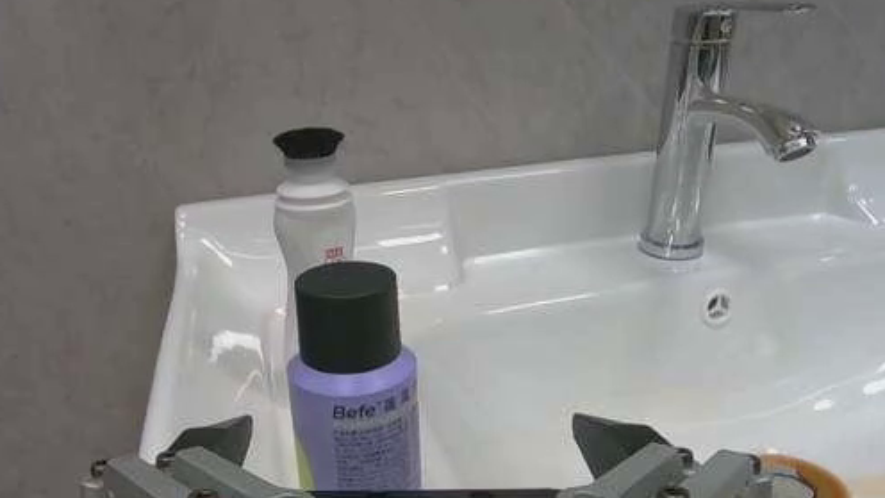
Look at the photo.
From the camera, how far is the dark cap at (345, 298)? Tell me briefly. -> Somewhere near 219mm.
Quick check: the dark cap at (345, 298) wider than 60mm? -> no
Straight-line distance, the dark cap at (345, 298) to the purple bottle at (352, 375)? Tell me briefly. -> Around 25mm.
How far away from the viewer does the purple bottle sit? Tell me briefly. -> Around 224mm.
